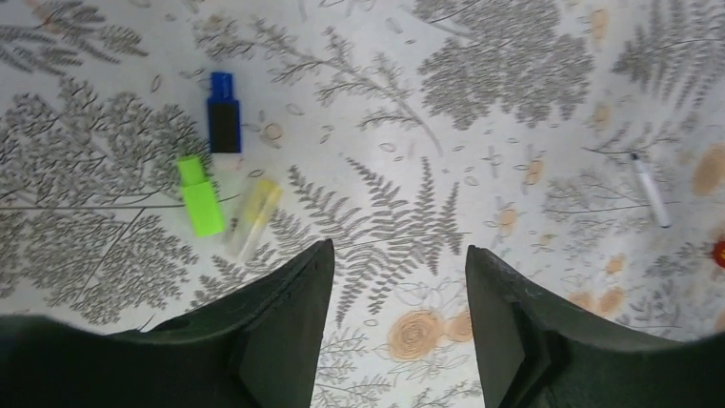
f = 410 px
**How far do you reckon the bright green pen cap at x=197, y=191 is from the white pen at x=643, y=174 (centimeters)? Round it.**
My estimate is 30cm.

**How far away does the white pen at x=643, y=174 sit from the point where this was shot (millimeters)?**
304mm, roughly.

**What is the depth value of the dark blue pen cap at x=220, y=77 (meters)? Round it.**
It's 0.17m away.

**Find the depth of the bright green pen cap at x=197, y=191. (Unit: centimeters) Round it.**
Its depth is about 18cm.

